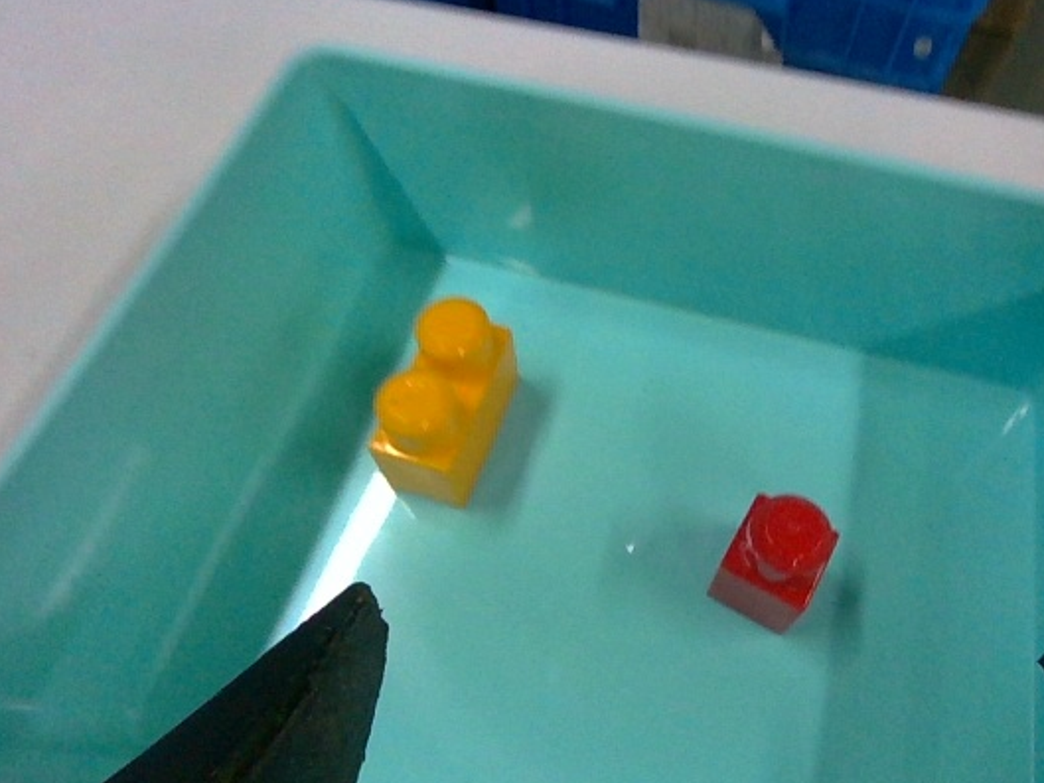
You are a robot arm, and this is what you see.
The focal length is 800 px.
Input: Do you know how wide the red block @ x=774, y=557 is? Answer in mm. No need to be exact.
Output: 31 millimetres.
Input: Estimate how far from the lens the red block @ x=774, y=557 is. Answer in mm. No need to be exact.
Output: 244 millimetres.
